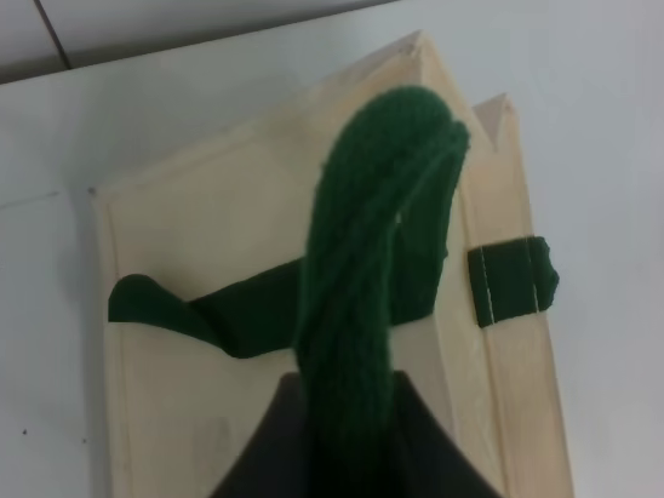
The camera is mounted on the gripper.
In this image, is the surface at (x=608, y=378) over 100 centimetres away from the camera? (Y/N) N
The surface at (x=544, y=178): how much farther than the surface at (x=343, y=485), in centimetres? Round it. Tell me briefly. My estimate is 38 centimetres.
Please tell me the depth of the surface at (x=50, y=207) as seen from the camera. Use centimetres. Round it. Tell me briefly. It's 44 centimetres away.
